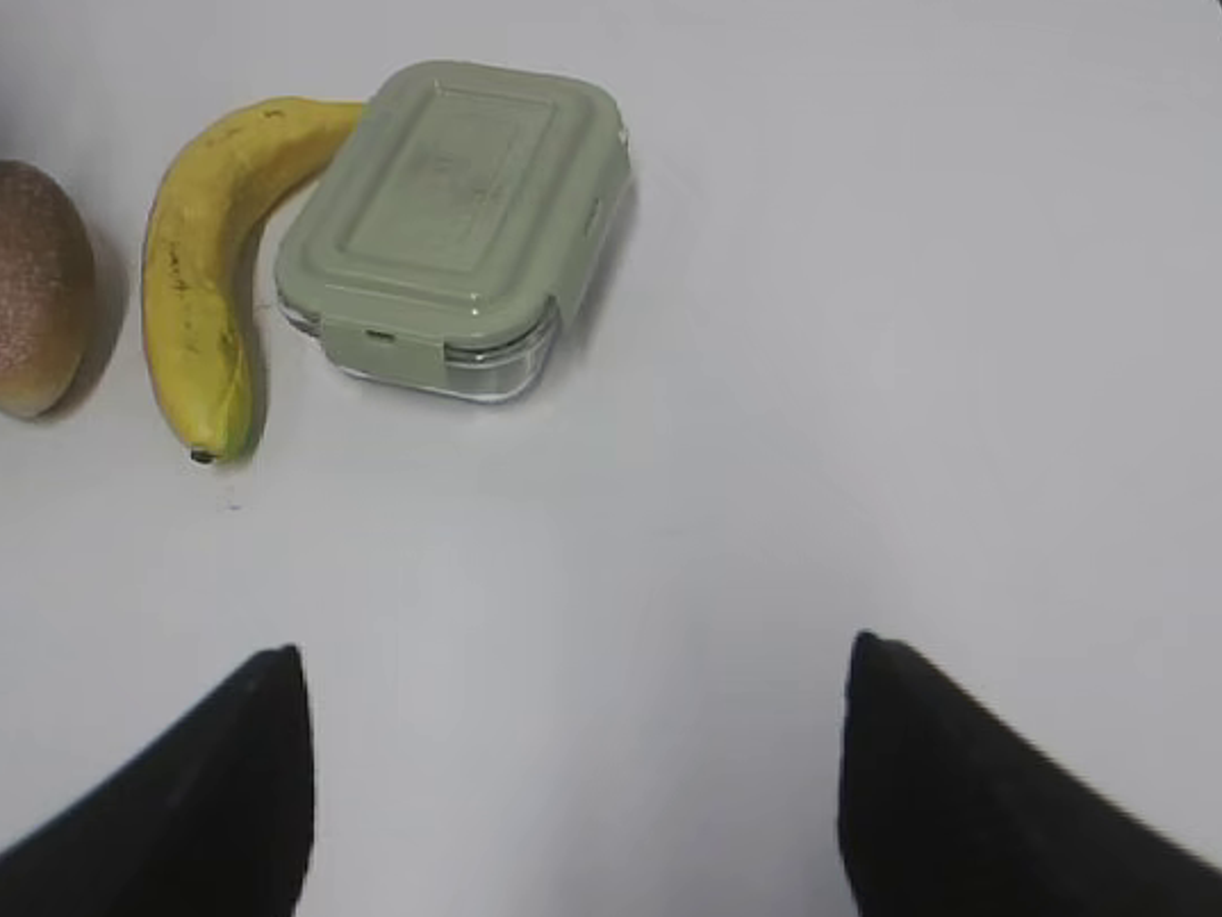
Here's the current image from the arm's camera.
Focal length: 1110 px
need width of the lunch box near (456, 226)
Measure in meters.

0.110 m

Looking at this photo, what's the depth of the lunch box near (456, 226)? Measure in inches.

15.5 in

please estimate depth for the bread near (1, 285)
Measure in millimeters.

399 mm

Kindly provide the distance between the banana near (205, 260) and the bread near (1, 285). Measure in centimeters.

7.1 cm

